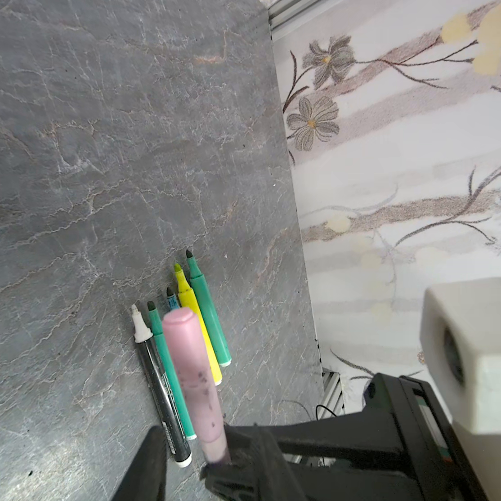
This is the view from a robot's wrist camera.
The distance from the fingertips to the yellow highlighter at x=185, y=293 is 189 millimeters.
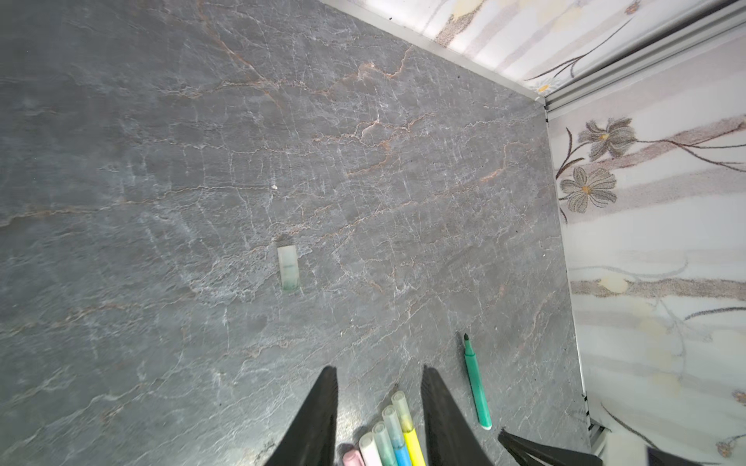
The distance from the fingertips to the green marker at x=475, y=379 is 313 millimeters.
